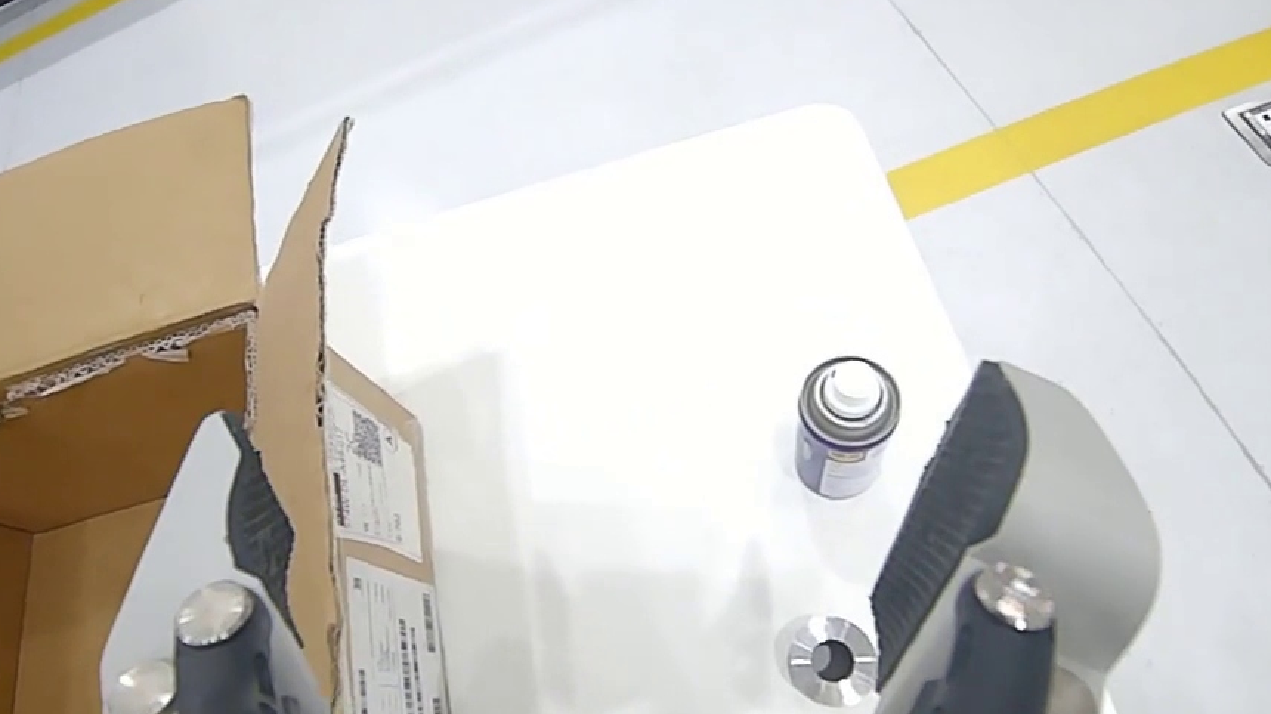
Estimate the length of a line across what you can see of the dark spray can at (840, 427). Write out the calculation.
Actual size ≈ 4.1 cm
Edge pixels: (799, 426), (895, 430)
Apparent size = √((895 − 799)² + (430 − 426)²) = 96 px
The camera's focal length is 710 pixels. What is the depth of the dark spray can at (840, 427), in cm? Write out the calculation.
Distance from the camera = focal length × actual size ÷ apparent size = 710 × 4.1 ÷ 96 = 30.3 cm
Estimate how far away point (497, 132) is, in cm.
138.1
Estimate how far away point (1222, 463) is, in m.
0.85
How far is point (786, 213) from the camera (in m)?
0.46
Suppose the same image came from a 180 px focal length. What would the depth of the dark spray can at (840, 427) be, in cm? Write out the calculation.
Distance from the camera = focal length × actual size ÷ apparent size = 180 × 4.1 ÷ 96 = 7.7 cm
